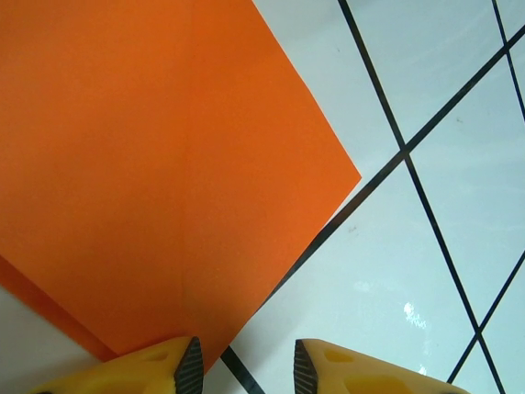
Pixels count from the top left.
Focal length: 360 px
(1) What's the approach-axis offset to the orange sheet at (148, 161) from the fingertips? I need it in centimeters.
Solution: 1.6
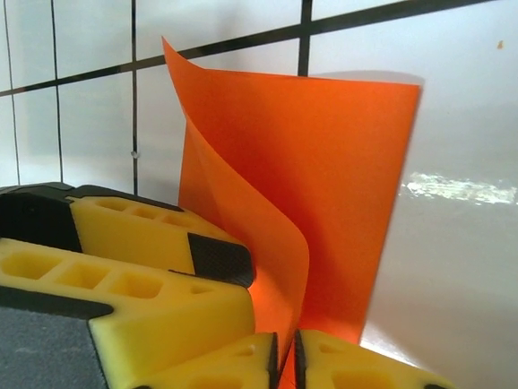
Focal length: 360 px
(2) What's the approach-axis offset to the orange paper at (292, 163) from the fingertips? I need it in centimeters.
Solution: 3.9
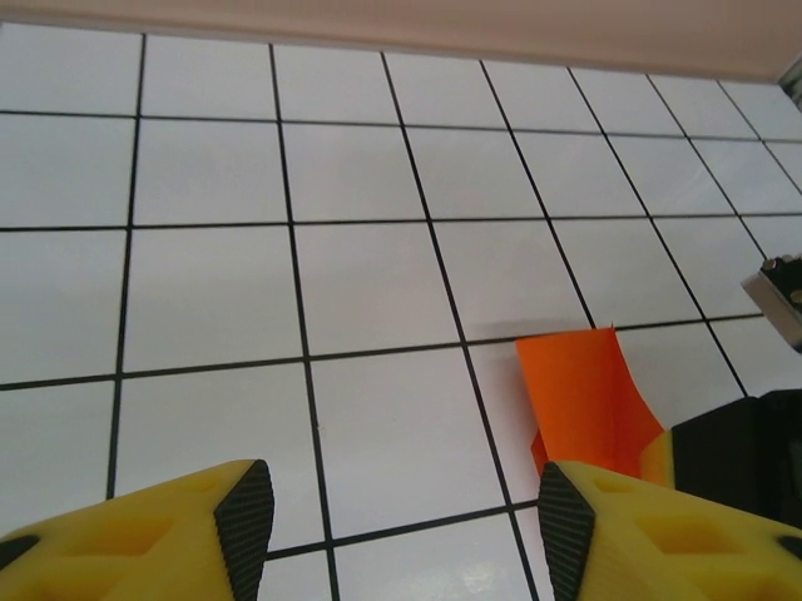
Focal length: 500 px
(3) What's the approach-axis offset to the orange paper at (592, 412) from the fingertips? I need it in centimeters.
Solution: 17.1
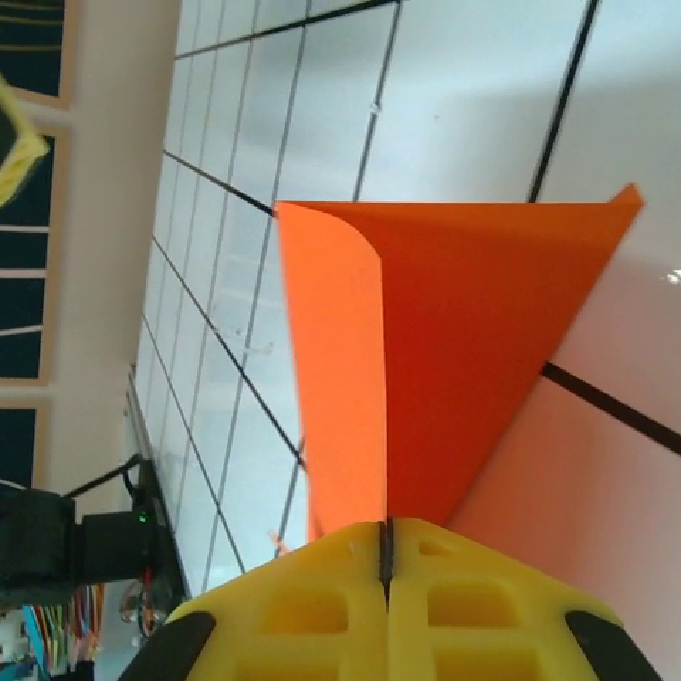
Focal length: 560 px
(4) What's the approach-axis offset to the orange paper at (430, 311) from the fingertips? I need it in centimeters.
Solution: 4.5
